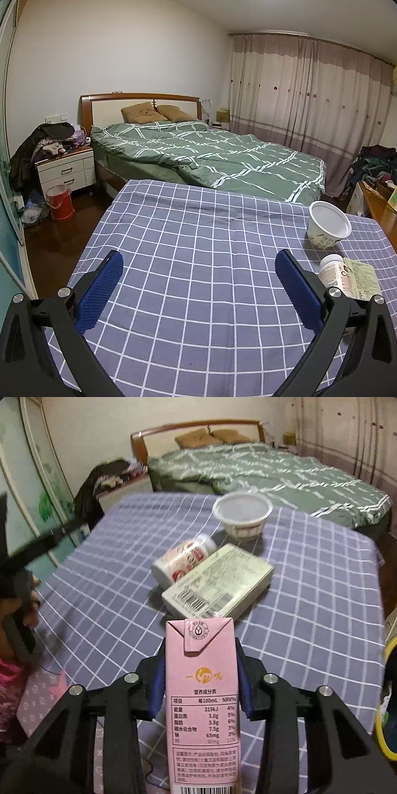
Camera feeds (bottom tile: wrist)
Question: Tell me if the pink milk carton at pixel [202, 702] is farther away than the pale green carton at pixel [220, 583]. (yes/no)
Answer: No.

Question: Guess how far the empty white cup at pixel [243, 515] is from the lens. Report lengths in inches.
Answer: 12.0 in.

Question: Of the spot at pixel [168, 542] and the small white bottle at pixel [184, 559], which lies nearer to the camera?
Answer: The small white bottle at pixel [184, 559].

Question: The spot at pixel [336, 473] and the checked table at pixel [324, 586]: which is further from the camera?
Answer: The spot at pixel [336, 473].

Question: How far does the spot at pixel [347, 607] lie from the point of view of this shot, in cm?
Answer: 19.3 cm.

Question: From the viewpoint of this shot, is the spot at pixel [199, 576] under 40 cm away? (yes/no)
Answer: Yes.

